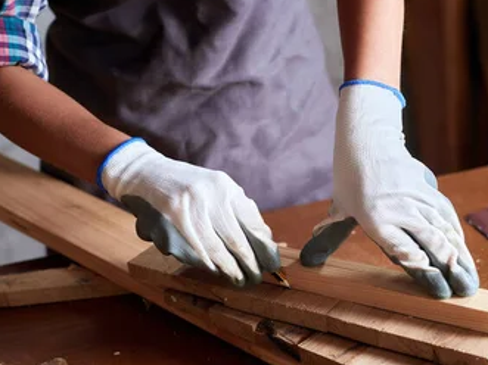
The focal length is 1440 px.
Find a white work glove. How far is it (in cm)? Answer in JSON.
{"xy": [391, 196], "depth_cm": 127.7}
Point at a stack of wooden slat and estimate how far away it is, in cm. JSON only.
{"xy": [367, 330], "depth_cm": 122.6}
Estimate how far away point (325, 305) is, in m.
1.265
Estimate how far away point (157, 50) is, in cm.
156.6
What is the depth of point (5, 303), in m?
1.409
